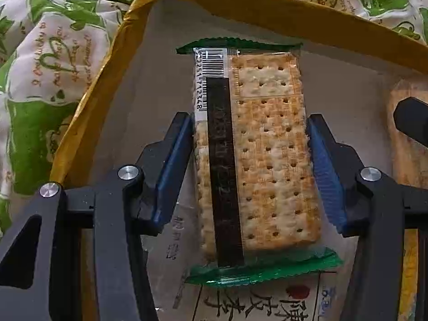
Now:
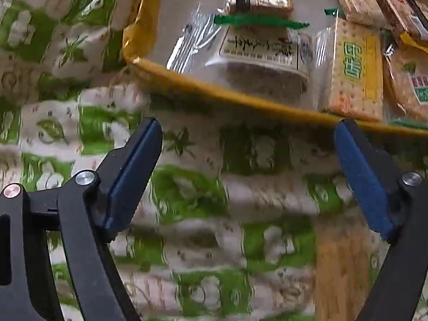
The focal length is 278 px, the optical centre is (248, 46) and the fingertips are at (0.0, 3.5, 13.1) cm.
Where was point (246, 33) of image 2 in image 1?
[234, 292]
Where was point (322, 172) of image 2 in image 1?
out of view
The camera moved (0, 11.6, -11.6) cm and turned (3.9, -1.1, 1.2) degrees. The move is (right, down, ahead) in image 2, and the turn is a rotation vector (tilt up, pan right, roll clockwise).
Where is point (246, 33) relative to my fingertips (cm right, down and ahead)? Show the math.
Same point in image 1: (234, 292)
Lens distortion: too large to triangulate
Estimated depth: about 19.2 cm
Right of the camera = (x - centre x) * depth / focal length = (246 - 248) * 19.2 / 278 = -0.1 cm
Down from the camera = (y - centre y) * depth / focal length = (33 - 46) * 19.2 / 278 = -0.9 cm
Offset = (right, down, depth) - fingertips = (-0.1, -0.9, 19.2) - (0.0, 3.5, 13.1) = (-0.1, -4.4, 6.1) cm
Between the fingers? no
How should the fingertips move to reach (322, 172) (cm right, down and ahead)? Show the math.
Same point in image 1: out of view, so can't triangulate
Estimated depth: about 16.3 cm
Right of the camera: about 4.8 cm
Down from the camera: about 8.2 cm
Offset = (right, down, depth) - fingertips = (4.8, 8.2, 16.3) - (0.0, 3.5, 13.1) = (4.8, 4.7, 3.2) cm
Between the fingers? no
